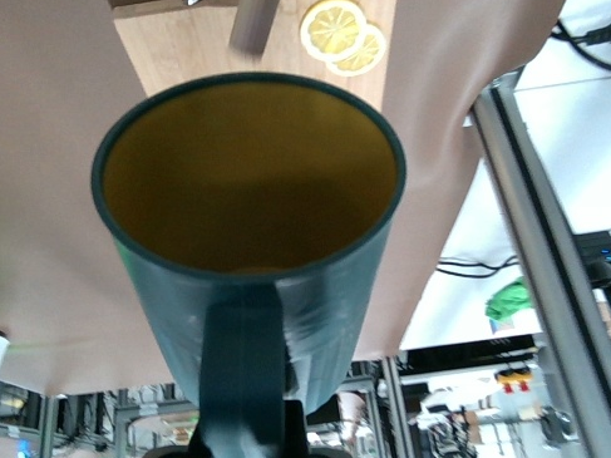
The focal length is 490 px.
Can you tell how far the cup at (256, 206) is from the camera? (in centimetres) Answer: Approx. 16.8 centimetres.
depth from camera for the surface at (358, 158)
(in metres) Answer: Approx. 0.141 metres.
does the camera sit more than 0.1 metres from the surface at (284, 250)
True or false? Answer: True.
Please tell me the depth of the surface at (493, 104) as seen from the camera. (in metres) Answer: Approx. 0.544 metres.
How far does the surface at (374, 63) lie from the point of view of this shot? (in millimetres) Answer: Approx. 482 millimetres.
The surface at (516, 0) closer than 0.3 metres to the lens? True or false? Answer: False.
